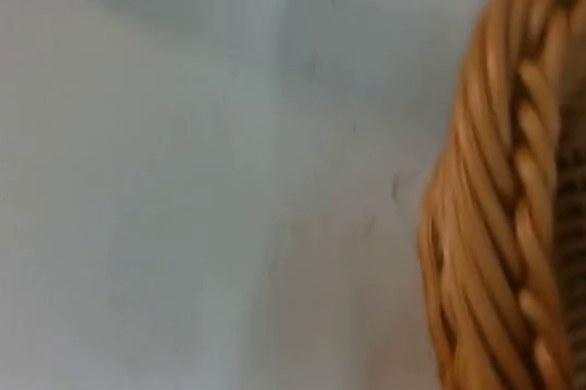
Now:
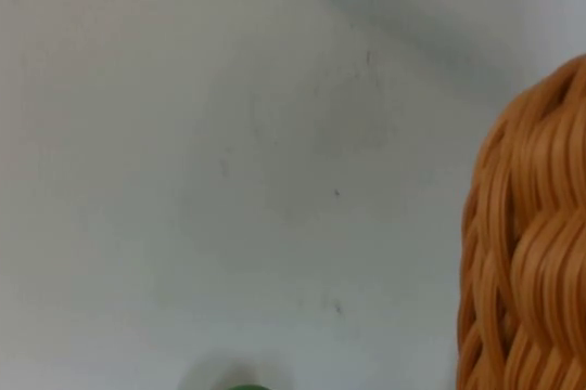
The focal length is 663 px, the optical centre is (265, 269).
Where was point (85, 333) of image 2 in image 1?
out of view
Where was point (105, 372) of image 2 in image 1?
out of view
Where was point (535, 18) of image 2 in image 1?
out of view
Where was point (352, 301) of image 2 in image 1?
out of view
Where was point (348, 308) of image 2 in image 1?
out of view
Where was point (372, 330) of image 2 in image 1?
out of view
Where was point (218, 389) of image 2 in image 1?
out of view
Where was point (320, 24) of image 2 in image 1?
[283, 118]
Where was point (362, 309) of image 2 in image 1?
out of view
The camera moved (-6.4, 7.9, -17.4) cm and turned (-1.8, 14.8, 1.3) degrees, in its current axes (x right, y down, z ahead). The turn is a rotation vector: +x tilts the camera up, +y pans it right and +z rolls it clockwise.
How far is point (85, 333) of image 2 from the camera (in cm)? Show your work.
Same point in image 1: out of view, so can't triangulate
Depth ≈ 27.5 cm
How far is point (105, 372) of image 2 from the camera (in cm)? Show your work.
Same point in image 1: out of view, so can't triangulate
Depth ≈ 28.0 cm
